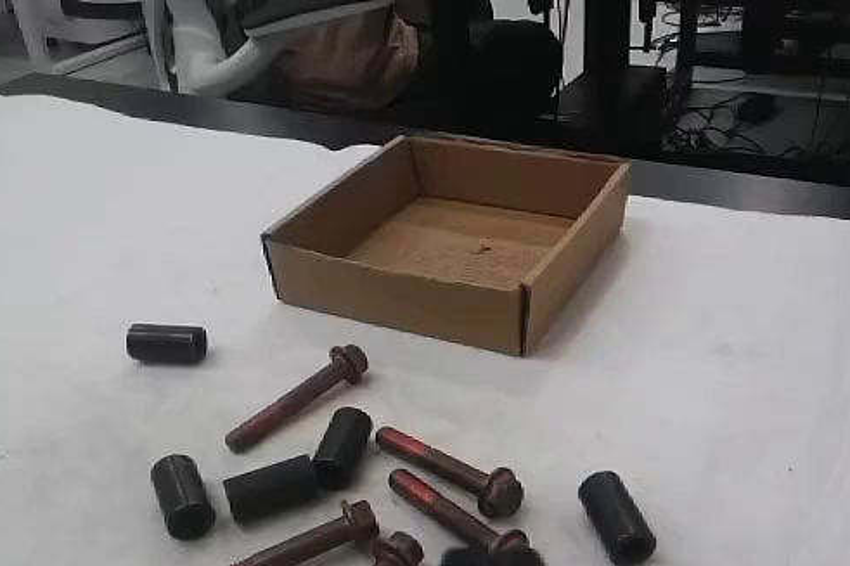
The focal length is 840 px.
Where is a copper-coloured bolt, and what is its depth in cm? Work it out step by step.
Pixel: (348, 359)
Opposite edges: (240, 450), (361, 351)
Apparent span = √((361 − 240)² + (450 − 351)²) = 156 px
Real span ≈ 7.1 cm
Depth = focal length × real span / apparent span = 840 × 7.1 / 156 = 38.2 cm
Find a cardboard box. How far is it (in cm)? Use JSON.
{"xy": [461, 241], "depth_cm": 51.2}
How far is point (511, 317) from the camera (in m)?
0.40
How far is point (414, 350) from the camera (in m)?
0.42
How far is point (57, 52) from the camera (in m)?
3.49
